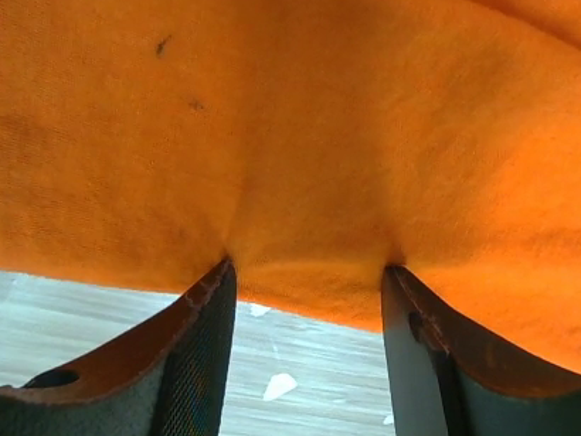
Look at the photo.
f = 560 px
The surface at (257, 94) is how far from the camera (inches)? Format: JSON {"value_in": 5.1}
Estimate the distance between the camera and the surface at (407, 115). Measure in inches. Format: JSON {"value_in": 5.2}
Camera distance of the surface at (561, 48) (inches)? Format: JSON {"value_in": 4.9}
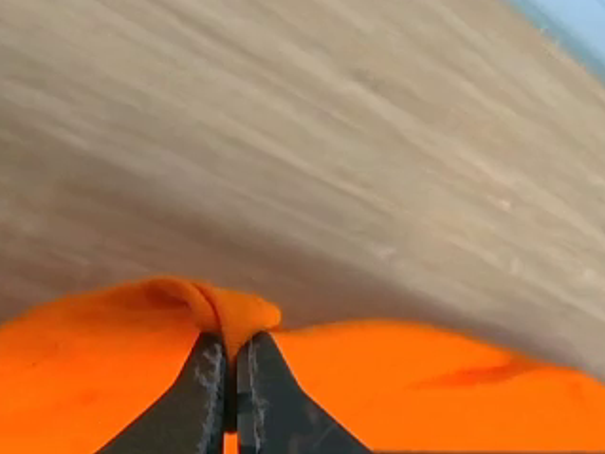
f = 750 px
The surface at (490, 4) is how far from the camera (inches)? Format: JSON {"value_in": 10.9}
Estimate the distance between the camera and the surface at (461, 356). Measure in inches. Format: JSON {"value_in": 10.9}
Camera distance of the surface at (148, 16) (inches)? Format: JSON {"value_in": 8.2}
